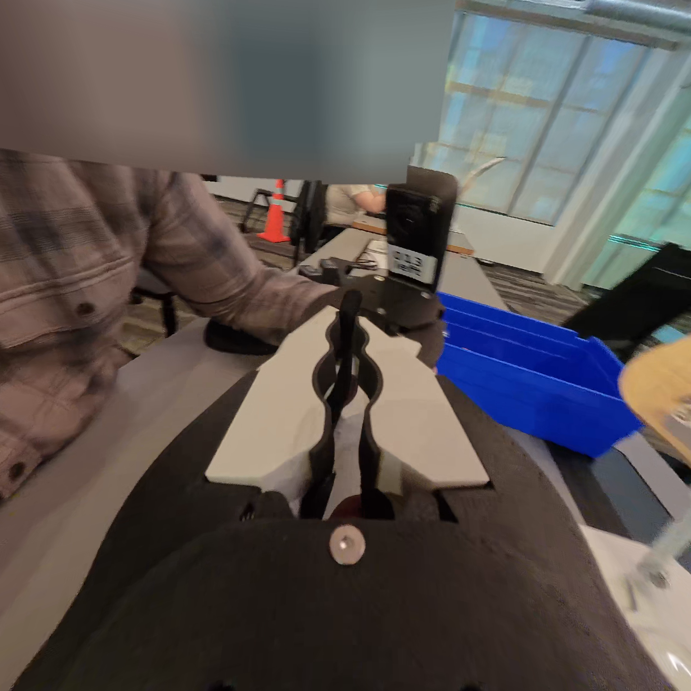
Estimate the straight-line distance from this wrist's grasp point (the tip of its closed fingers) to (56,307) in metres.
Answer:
0.248

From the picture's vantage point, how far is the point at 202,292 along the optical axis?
0.372 metres

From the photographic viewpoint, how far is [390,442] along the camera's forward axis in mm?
72

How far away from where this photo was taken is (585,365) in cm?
49.6

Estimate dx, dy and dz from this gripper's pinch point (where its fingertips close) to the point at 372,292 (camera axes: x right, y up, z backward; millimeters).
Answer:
(21, 27, -74)

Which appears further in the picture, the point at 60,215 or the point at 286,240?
the point at 286,240

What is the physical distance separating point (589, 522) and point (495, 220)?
5186 millimetres

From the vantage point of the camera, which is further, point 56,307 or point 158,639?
point 56,307

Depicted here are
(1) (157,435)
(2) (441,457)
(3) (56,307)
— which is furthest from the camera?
(1) (157,435)

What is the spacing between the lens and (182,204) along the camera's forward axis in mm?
303

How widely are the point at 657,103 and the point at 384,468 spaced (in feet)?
18.771

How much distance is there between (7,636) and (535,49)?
578.3 cm

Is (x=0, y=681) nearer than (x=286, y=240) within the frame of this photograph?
Yes

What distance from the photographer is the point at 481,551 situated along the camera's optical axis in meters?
0.049

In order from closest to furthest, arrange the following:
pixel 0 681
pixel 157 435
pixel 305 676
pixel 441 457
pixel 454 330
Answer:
pixel 305 676 → pixel 441 457 → pixel 0 681 → pixel 157 435 → pixel 454 330

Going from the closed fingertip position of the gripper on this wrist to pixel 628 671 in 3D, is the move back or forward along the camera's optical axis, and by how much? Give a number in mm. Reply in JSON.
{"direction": "back", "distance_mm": 112}

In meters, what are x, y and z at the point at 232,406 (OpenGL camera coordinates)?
(-0.032, -0.017, -0.082)

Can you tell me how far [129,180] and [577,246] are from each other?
5.535m

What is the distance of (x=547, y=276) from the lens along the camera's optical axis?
15.509ft

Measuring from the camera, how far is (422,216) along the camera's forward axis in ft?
0.581

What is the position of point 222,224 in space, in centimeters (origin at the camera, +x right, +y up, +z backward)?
(-14.8, 14.5, -34.9)

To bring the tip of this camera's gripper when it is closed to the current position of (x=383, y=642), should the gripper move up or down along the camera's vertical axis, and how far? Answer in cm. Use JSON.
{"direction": "down", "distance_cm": 5.6}

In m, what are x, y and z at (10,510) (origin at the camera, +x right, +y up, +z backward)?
(-0.257, -0.127, -0.223)

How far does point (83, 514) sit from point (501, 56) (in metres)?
5.620

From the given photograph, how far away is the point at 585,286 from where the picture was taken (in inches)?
181.57

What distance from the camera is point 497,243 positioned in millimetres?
4704

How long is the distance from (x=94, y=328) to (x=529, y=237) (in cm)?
559.1
